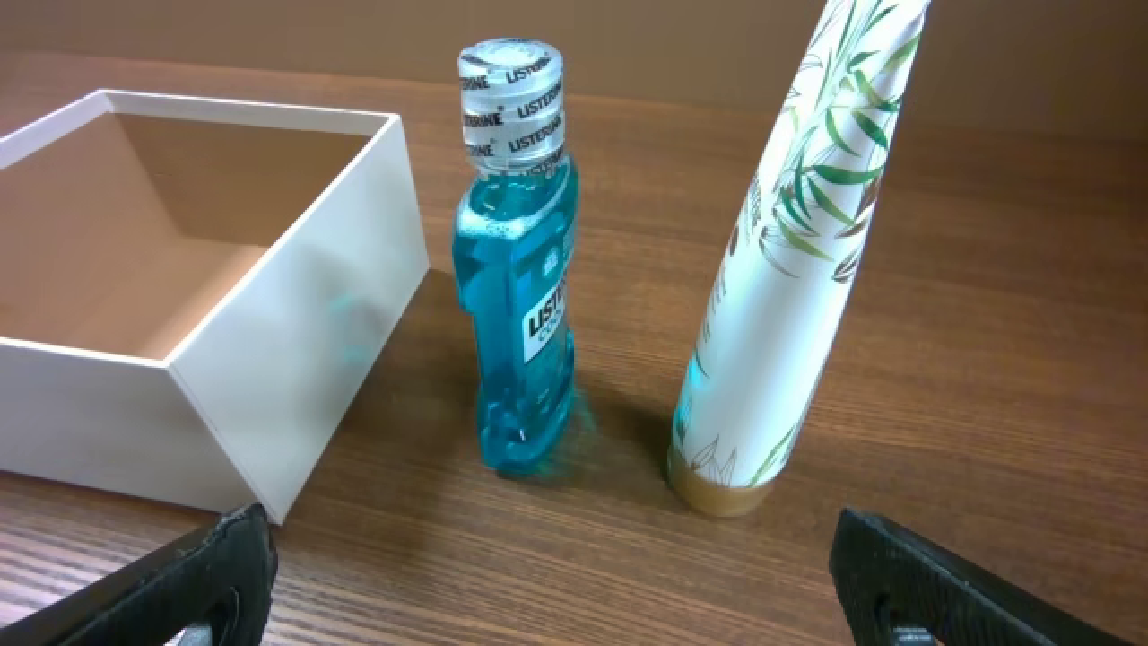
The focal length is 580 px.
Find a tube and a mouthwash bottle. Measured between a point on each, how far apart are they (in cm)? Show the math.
Tube: pixel (799, 270), depth ≈ 17.0 cm
Mouthwash bottle: pixel (522, 289), depth ≈ 19.7 cm
Offset in the image plane ≈ 8.3 cm
Depth offset = 19.7 - 17.0 = 2.7 cm
Distance = √(offset in the image plane² + depth offset²) = √(8.3² + 2.7²) = 8.7 cm
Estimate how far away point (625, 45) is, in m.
0.555
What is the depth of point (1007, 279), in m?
0.379
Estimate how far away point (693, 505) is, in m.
0.256
